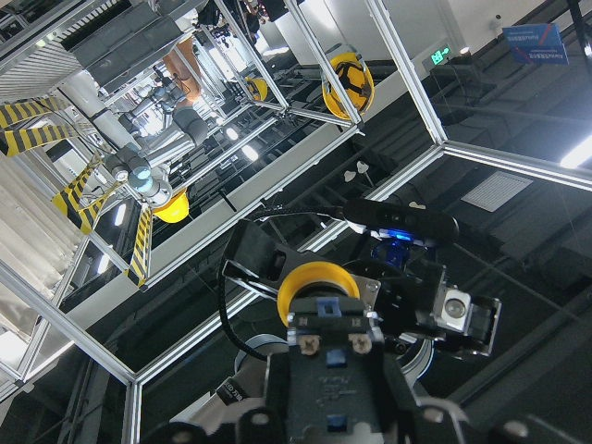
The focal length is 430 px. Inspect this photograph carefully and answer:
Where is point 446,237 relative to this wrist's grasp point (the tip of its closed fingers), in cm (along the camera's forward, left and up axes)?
(14.8, -9.4, 4.7)

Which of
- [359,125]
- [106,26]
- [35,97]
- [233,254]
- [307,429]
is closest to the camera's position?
[307,429]

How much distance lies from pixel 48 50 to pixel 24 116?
13.90 inches

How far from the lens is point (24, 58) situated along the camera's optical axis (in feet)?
4.213

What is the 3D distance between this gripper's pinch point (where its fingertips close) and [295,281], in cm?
5.1

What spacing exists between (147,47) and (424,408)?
5.299 feet

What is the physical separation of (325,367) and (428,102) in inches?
50.55

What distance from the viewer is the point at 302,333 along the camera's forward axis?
0.457 feet

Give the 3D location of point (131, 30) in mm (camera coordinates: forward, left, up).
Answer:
(1447, 570, 645)

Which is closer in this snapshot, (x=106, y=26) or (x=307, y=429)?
(x=307, y=429)

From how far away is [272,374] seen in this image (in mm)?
138

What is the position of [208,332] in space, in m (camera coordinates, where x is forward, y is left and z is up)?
(1.143, 0.244, -0.297)

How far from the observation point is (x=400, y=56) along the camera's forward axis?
49.34 inches

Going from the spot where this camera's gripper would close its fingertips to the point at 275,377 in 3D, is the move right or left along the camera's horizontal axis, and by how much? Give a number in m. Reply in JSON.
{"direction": "left", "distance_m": 0.020}

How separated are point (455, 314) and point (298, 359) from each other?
0.105 meters

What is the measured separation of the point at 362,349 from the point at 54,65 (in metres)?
1.964

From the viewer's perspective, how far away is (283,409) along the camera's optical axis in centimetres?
12.5

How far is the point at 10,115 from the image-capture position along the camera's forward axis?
1.543 metres

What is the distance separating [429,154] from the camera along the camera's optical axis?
49.26 inches

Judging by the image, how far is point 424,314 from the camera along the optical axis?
21.0 centimetres

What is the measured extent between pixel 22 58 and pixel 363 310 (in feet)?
4.889

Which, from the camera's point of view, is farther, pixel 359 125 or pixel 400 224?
pixel 359 125

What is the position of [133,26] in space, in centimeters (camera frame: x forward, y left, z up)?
(144.3, 56.2, 65.9)

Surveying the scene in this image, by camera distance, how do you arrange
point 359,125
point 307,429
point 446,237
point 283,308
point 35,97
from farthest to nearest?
point 35,97 > point 359,125 > point 446,237 > point 283,308 > point 307,429

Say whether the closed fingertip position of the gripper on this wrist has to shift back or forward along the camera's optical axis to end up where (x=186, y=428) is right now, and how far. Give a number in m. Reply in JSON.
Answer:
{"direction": "back", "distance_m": 0.054}

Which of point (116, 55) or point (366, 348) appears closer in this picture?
point (366, 348)

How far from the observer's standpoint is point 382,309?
23.5 cm
